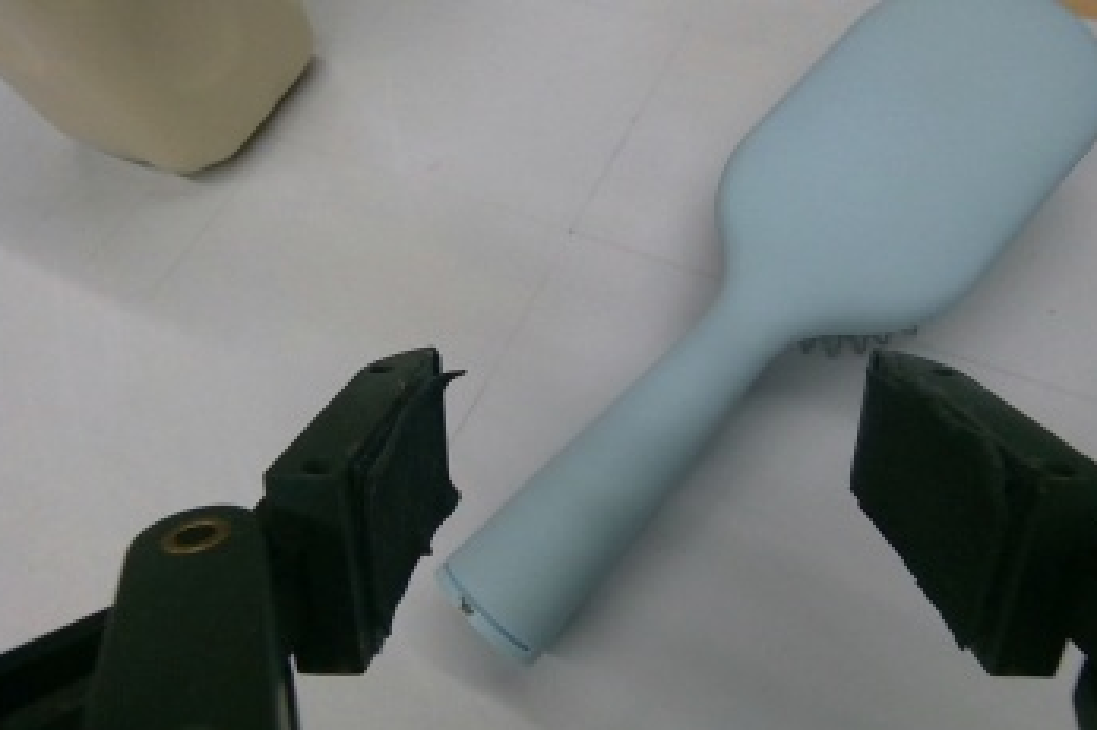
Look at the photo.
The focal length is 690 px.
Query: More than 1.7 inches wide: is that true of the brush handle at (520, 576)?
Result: no
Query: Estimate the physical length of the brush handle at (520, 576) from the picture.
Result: 3.7 inches
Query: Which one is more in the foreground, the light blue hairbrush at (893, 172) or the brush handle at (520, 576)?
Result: the brush handle
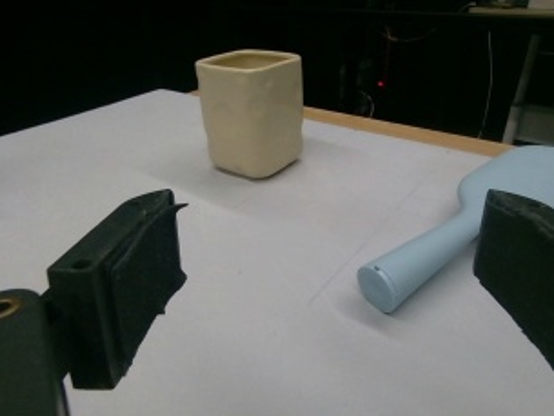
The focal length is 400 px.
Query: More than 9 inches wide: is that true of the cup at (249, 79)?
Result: no
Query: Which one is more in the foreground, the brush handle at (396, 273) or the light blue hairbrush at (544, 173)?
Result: the brush handle
